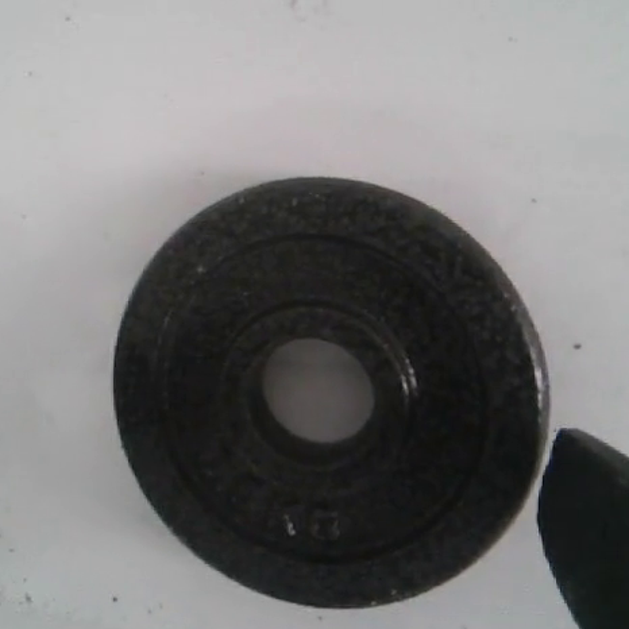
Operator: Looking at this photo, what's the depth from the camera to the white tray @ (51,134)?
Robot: Approximately 157 millimetres.
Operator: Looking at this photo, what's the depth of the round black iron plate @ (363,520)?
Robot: Approximately 135 millimetres.
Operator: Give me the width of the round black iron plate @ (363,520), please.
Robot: Approximately 88 millimetres.
